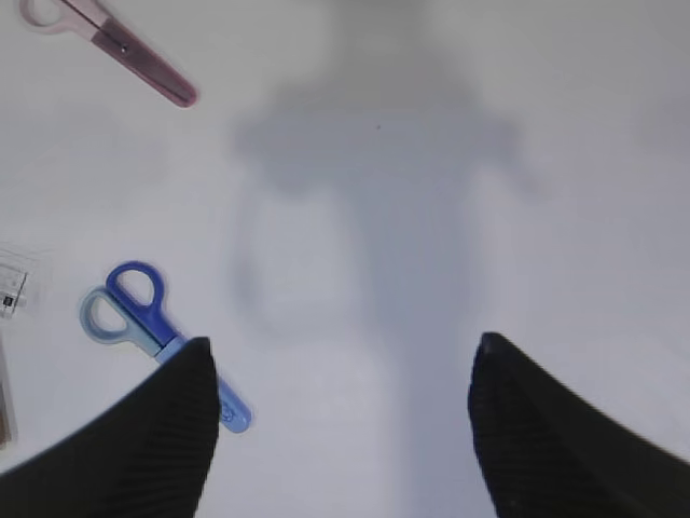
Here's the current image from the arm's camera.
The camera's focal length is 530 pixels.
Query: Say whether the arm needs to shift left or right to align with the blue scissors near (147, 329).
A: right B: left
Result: B
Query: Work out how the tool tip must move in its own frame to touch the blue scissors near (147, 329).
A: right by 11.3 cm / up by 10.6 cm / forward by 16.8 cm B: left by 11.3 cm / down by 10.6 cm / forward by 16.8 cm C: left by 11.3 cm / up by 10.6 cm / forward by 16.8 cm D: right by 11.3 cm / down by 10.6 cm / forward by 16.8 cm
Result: B
